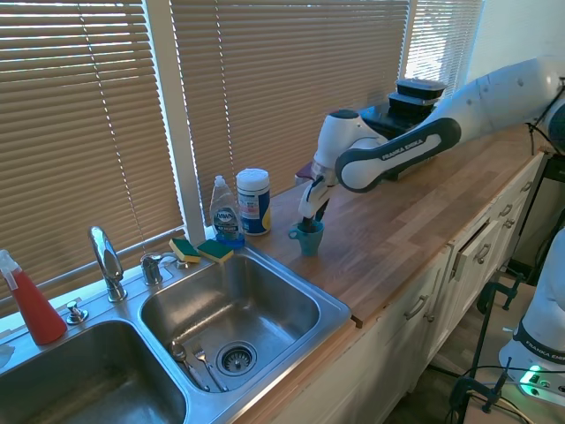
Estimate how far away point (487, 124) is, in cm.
65.5
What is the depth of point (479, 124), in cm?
65.6
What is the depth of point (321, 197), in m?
0.908
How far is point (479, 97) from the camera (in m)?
0.644
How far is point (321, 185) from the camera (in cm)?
88.9
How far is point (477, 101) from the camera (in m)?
0.646
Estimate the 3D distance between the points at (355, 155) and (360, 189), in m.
0.075
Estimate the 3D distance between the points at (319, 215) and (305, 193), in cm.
19.7
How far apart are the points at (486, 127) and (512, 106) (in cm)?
5.2
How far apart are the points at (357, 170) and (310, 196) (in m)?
0.162
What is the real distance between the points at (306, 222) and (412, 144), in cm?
37.0
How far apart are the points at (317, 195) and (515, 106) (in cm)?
42.8
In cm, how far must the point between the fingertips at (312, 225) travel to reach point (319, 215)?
4.1
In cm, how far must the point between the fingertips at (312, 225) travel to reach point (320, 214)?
4.3
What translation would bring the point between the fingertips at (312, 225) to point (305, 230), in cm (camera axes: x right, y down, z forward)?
-2.6, 1.3, -4.1
